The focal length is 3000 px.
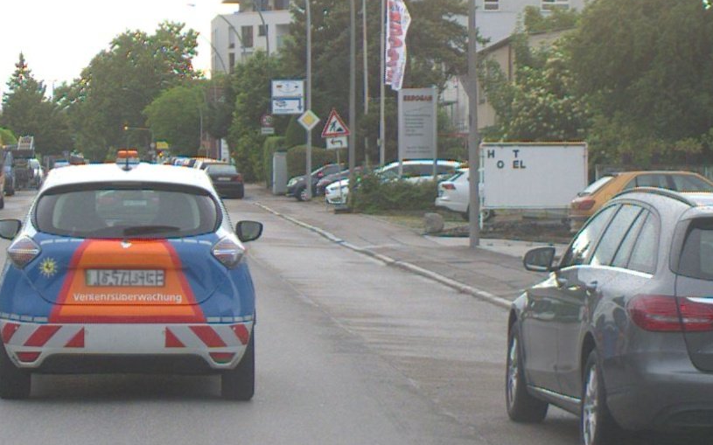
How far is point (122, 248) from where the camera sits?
61.4 ft

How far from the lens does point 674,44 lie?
6679cm

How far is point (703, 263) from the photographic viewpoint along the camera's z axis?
15070mm

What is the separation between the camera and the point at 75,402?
19.1 meters

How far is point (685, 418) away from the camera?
14.9 metres

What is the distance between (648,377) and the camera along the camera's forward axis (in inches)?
586

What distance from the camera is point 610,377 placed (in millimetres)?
15885
